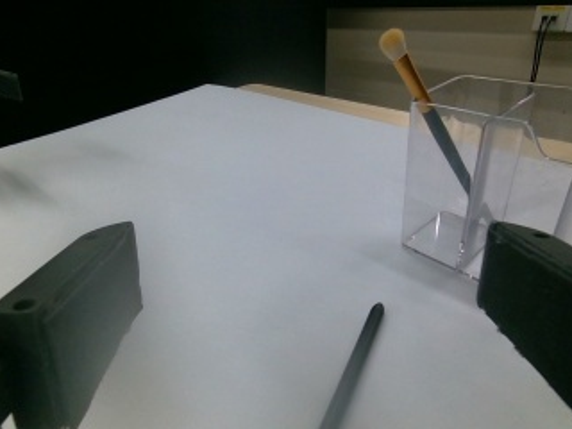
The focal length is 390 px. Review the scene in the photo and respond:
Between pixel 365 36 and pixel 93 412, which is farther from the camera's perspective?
pixel 365 36

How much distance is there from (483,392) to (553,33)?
1411 mm

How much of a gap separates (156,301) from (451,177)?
0.620ft

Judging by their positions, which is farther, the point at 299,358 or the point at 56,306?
the point at 299,358

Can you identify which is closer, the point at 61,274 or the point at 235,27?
the point at 61,274

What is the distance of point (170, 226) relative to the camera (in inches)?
12.36

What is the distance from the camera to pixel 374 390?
179 mm

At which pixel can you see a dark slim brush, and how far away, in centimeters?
[353,365], 18.8 centimeters

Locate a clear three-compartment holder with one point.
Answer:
(522, 168)

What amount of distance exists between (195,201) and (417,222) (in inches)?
7.51

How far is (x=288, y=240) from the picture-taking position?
0.28 meters

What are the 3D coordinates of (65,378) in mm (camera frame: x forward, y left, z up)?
(60, 35, -26)

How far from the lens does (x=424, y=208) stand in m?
0.24

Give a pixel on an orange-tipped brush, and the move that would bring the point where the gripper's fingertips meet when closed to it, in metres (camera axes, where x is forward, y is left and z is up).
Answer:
(424,95), offset (0.100, -0.070, 0.071)

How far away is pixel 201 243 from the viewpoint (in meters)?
0.29

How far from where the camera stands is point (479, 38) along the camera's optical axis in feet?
4.42

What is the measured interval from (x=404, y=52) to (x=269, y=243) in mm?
152

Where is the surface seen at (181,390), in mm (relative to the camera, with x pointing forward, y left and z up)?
(187, 51, -86)

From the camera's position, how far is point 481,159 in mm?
198

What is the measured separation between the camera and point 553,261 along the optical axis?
2.93 inches
